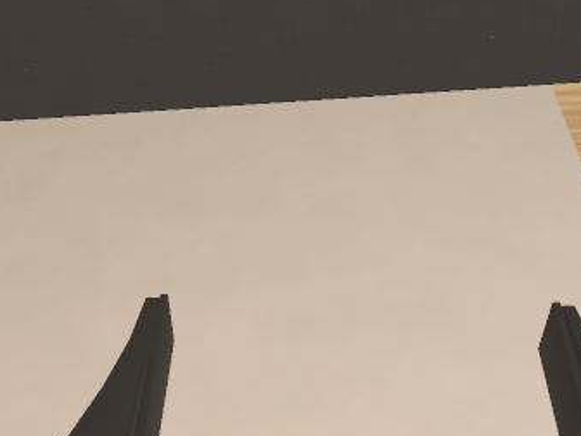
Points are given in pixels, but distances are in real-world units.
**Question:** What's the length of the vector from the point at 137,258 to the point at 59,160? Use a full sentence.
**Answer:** Between the point at 137,258 and the point at 59,160, the distance is 19.1 cm.

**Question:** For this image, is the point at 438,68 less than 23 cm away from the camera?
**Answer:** No

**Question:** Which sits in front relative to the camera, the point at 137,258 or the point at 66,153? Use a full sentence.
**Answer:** In this photo, of the point at 137,258 and the point at 66,153, the one closer to the camera is the point at 137,258.

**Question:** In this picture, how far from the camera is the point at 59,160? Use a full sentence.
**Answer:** The distance between the lens and the point at 59,160 is 91.1 cm.

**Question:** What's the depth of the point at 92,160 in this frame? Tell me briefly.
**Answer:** The depth at the point at 92,160 is 90.6 cm.

